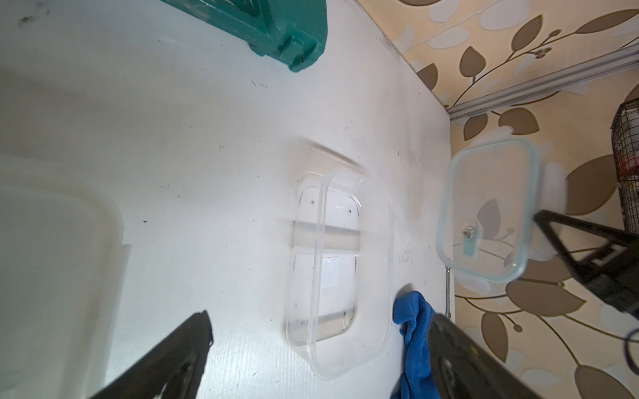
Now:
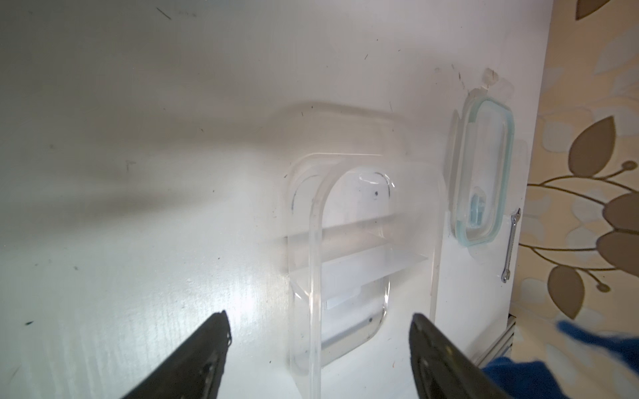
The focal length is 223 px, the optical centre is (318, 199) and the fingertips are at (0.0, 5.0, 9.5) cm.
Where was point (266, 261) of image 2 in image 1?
[280, 234]
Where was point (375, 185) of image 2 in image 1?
[349, 205]
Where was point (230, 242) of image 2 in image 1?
[261, 212]
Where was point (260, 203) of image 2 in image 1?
[281, 193]
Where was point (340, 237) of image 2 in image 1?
[328, 235]
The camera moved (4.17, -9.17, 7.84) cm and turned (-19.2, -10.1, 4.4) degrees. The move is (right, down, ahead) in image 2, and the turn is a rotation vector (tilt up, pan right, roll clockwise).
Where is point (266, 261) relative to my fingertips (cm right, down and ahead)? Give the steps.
In image 1: (280, 234)
Lens distortion: small
Corrected for the turn = (280, 234) rotated by (19.2, 10.1, -4.4) degrees = (320, 160)
Disparity in y = 160 - 261 = -101 px
Pixels from centre = 160 - 199 = -39 px
Depth = (focal length · move down - pixels from centre · move ahead) / disparity = (223 · (-9.17) - (-39) · 7.84) / (-101) = (-2044.91 - (-305.76)) / (-101) = -1739.15 / (-101) = 17.2 cm
Right of the camera ≈ -4.0 cm
Down from the camera ≈ 4.4 cm
Offset = (right, down, depth) - fingertips = (-4.0, 4.4, 17.2) - (0.0, 5.0, 9.5) = (-4.0, -0.6, 7.7) cm
Between the fingers? no
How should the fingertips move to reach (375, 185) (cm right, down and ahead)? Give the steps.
In image 1: (349, 205)
Lens distortion: small
Corrected for the turn = (349, 205) rotated by (19.2, 10.1, -4.4) degrees = (391, 122)
Disparity in y = 122 - 185 = -63 px
Pixels from centre = 122 - 199 = -77 px
Depth = (focal length · move down - pixels from centre · move ahead) / disparity = (223 · (-9.17) - (-77) · 7.84) / (-63) = (-2044.91 - (-603.68)) / (-63) = -1441.23 / (-63) = 22.9 cm
Right of the camera = (x - centre x) · depth / focal length = (375 - 318) · 22.9 / 223 = 5.9 cm
Down from the camera = (y - centre y) · depth / focal length = (185 - 199) · 22.9 / 223 = -1.4 cm
Offset = (right, down, depth) - fingertips = (5.9, -1.4, 22.9) - (0.0, 5.0, 9.5) = (5.9, -6.4, 13.4) cm
Between the fingers? no
